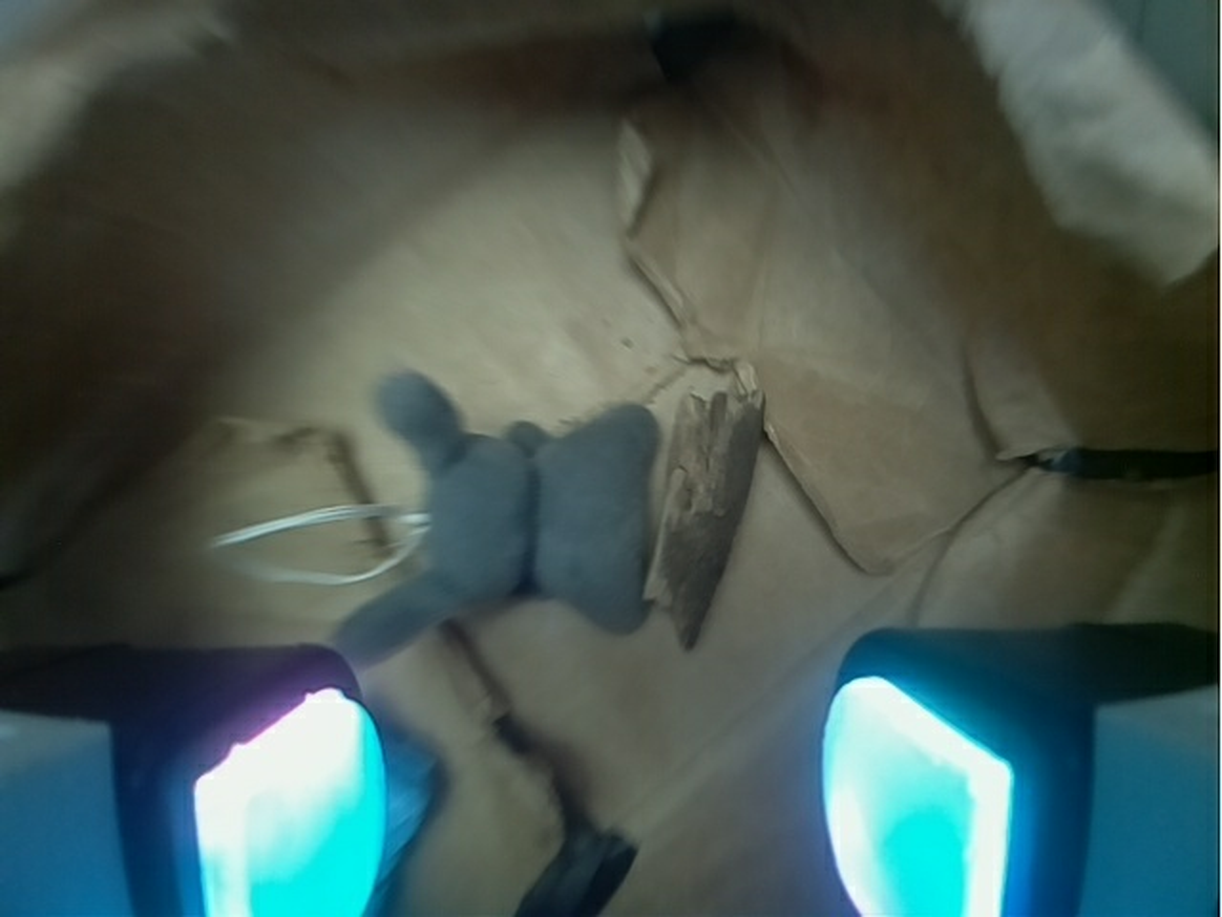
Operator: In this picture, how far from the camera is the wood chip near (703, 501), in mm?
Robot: 164 mm
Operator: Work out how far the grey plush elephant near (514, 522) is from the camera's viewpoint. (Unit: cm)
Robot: 14.4 cm
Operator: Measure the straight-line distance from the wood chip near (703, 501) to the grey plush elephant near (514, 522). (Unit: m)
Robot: 0.051 m
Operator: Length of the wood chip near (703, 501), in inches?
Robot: 3.0 in
